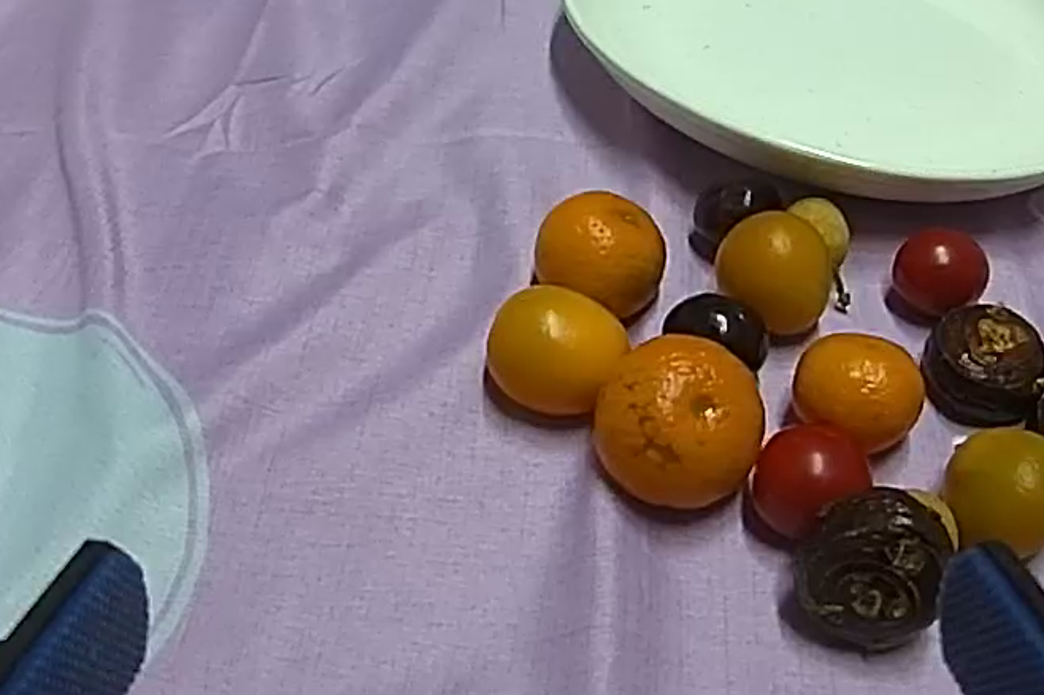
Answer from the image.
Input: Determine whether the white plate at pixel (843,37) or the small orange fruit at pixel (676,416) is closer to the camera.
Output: the small orange fruit
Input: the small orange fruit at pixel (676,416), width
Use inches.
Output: roughly 1.7 in
